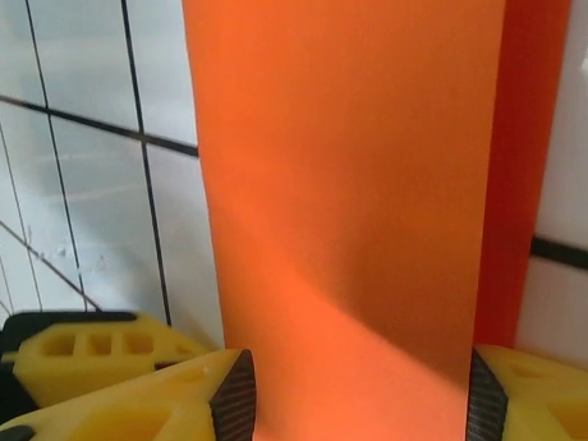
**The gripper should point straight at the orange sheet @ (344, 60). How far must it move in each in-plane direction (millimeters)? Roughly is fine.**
left: 2, then up: 52

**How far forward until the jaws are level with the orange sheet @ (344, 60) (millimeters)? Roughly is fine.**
25

